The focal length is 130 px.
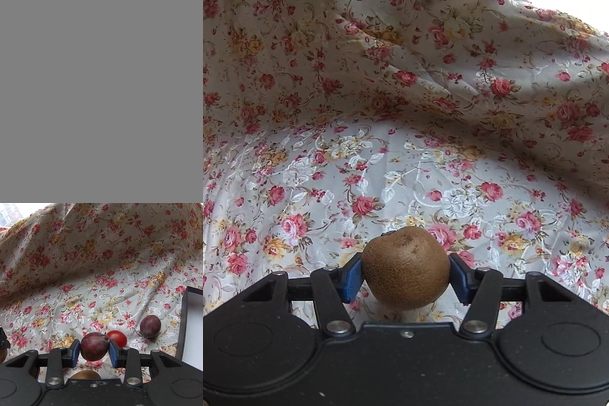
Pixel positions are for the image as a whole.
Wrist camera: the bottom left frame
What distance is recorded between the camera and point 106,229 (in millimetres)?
260

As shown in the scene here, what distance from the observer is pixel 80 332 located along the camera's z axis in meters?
0.237

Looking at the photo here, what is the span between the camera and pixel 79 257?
30.4 cm

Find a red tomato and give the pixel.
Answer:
(117, 338)

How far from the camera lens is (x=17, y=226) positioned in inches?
9.74

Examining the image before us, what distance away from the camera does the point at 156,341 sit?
8.05 inches

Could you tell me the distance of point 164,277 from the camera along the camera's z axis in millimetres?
277

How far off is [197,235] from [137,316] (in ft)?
1.074

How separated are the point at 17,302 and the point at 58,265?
0.156 m

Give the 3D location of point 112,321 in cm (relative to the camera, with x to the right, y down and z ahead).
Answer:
(1.9, 3.0, 24.1)

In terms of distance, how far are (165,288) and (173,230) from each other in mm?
159

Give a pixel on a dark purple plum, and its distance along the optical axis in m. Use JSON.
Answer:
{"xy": [95, 346], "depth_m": 0.117}

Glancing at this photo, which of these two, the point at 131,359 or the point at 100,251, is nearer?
the point at 131,359

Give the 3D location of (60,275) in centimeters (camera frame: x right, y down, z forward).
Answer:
(-10.8, -7.8, 34.0)

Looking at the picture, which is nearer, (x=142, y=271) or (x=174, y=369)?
(x=174, y=369)

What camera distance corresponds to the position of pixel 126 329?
0.735 feet

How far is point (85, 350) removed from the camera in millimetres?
118

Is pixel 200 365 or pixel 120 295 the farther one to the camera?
pixel 120 295

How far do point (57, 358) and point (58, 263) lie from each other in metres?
0.282
